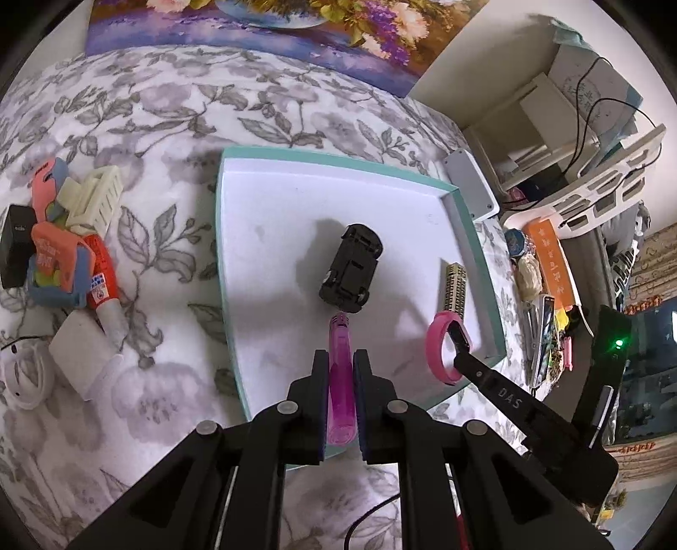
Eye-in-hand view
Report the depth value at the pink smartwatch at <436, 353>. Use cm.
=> 20.0 cm
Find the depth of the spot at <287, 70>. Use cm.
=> 26.2 cm
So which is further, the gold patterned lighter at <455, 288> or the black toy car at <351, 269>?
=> the gold patterned lighter
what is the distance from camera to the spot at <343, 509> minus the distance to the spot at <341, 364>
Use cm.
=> 4.7 cm
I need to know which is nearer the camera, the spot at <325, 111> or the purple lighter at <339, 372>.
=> the purple lighter at <339, 372>
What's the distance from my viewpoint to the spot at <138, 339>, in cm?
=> 13.4 cm
